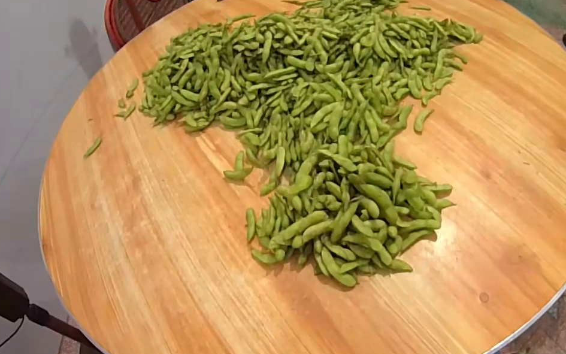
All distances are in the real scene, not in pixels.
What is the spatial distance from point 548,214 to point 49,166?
92.1 centimetres

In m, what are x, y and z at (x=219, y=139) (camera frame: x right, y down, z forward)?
(-0.105, -0.062, 0.594)

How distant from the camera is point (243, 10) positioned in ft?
2.95

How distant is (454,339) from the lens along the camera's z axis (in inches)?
13.00

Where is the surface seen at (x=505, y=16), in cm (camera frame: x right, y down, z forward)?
(50.3, -40.5, 70.0)

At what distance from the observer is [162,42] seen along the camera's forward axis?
0.88m

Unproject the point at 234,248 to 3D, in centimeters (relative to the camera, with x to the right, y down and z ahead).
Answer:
(-6.2, 8.9, 46.0)

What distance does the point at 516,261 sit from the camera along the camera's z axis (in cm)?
36.5

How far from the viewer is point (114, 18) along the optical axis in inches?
61.87

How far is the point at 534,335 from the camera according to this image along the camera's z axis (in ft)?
2.98

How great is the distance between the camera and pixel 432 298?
1.200ft

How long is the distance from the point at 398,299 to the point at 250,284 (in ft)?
0.57

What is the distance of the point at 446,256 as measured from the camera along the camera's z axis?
0.39 m

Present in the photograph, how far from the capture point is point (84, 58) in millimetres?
1433
